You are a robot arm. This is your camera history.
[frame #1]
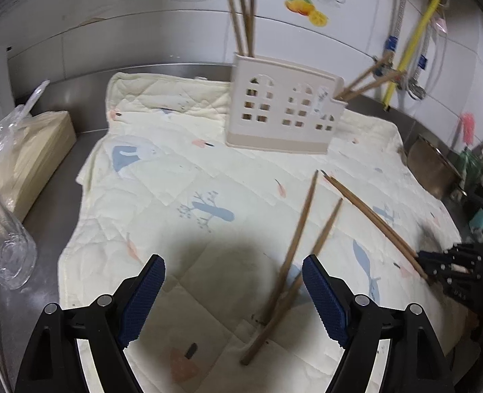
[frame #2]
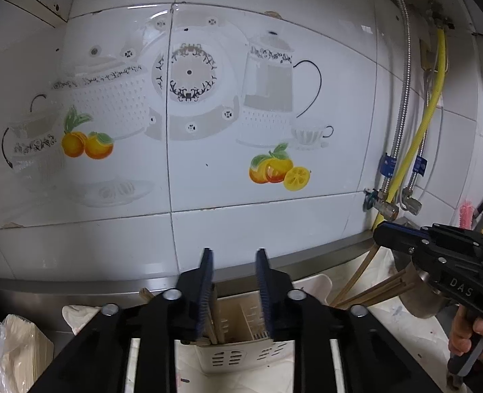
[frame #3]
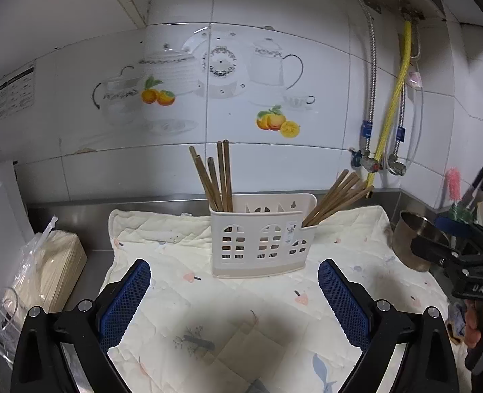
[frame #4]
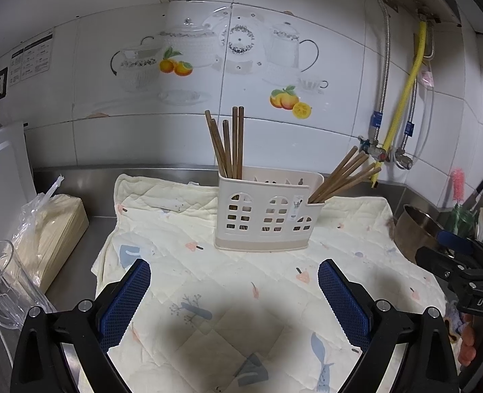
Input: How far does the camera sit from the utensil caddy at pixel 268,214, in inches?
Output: 13.6in.
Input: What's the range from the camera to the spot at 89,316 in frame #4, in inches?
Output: 2.1in.
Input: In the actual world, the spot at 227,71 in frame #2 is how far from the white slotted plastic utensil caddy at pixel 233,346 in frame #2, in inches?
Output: 11.6in.
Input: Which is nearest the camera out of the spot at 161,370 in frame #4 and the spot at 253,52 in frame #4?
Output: The spot at 161,370 in frame #4.
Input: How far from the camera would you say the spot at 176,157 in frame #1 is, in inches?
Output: 10.9in.
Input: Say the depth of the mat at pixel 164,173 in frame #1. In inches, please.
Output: 9.9in.
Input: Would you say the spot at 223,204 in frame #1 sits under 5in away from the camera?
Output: No.
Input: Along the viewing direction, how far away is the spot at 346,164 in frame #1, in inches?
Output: 13.9in.
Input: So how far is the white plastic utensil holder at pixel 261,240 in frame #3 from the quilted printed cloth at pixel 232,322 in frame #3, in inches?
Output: 5.6in.
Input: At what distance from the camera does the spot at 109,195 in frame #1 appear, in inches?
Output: 8.2in.
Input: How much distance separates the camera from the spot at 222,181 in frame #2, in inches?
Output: 10.0in.
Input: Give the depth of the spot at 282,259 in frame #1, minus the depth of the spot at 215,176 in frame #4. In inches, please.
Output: -9.0in.
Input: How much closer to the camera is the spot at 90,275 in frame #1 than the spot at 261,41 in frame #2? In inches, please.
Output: 2.2in.
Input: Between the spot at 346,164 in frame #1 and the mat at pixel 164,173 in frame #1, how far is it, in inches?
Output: 12.3in.
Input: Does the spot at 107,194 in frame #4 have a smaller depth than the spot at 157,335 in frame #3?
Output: No.
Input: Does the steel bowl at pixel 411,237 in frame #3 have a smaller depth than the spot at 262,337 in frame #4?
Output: No.
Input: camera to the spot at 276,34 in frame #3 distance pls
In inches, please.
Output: 12.9in.
